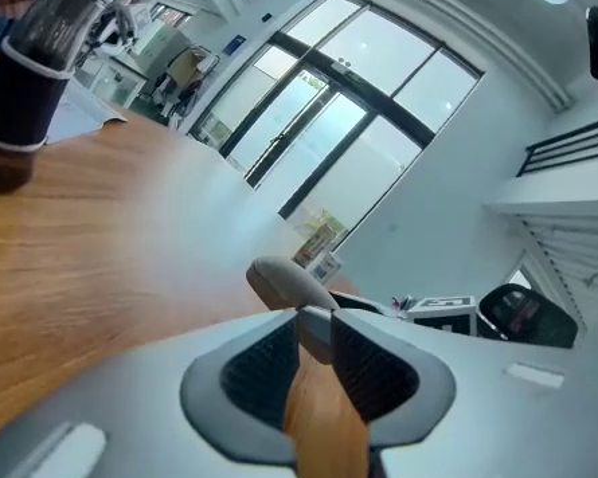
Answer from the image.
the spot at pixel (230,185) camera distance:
0.72 m
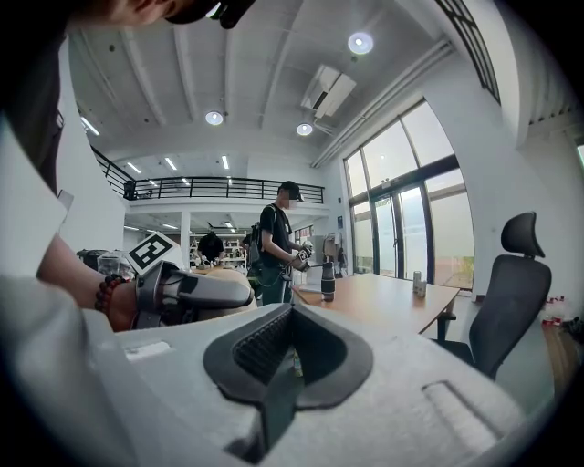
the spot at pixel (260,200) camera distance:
4.55 m
